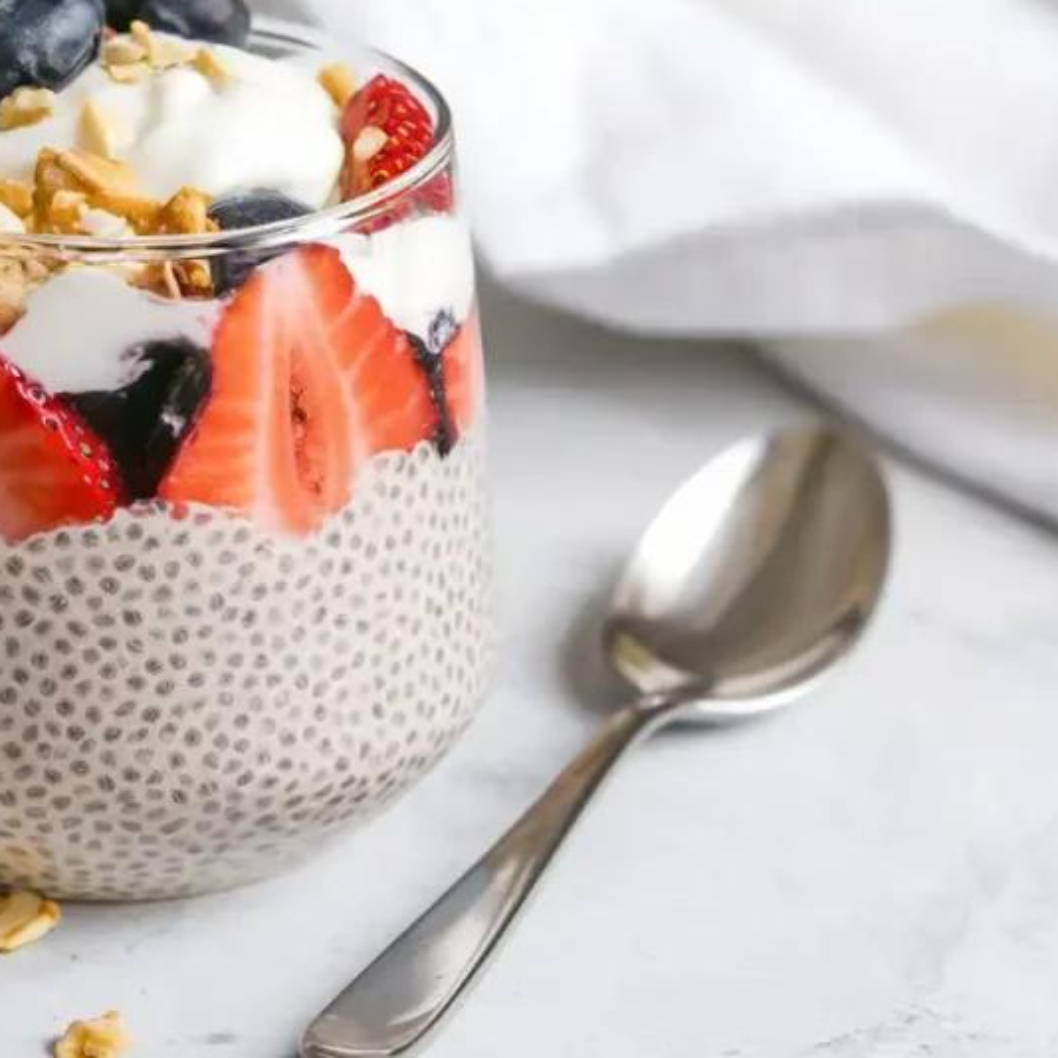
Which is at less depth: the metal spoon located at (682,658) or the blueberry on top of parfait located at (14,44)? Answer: The blueberry on top of parfait.
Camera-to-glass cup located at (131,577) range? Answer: 35.7 centimeters.
